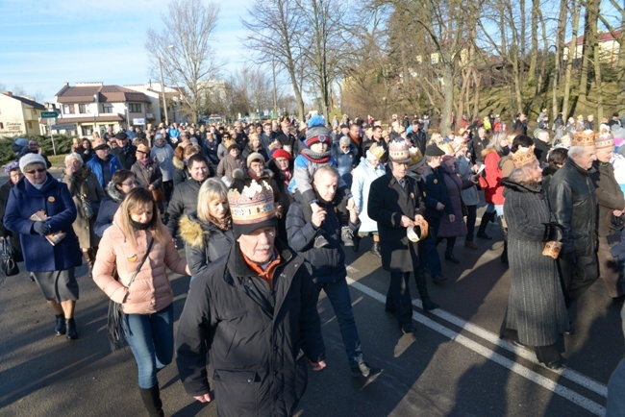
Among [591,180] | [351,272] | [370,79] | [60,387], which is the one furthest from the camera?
[370,79]

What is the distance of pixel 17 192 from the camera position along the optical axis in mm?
4551

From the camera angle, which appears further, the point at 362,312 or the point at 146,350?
the point at 362,312

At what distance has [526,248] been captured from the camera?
380cm

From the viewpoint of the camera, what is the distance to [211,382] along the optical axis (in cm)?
399

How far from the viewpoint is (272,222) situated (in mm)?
2342

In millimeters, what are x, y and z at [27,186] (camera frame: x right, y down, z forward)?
(-2893, -220, 4582)

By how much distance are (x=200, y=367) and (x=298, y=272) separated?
733mm

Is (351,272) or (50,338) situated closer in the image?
(50,338)

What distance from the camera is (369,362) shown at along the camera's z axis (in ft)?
13.6

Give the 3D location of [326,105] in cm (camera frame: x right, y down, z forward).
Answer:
(66, -489, 2136)

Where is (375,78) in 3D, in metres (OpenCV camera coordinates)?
(4.89, -10.13, 35.09)

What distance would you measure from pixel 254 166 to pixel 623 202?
168 inches

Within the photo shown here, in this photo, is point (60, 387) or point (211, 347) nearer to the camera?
point (211, 347)

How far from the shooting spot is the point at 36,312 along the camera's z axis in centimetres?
571

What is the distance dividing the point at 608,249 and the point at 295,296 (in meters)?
4.46

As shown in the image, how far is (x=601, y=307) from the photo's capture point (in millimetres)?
5117

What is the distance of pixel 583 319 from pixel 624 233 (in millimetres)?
1230

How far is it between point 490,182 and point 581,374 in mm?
4124

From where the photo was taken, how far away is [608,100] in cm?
2680

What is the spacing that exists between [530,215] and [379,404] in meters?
1.98

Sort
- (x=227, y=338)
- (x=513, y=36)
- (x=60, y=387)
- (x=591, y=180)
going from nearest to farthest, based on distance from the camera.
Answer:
1. (x=227, y=338)
2. (x=60, y=387)
3. (x=591, y=180)
4. (x=513, y=36)

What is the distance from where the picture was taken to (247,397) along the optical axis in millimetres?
2307
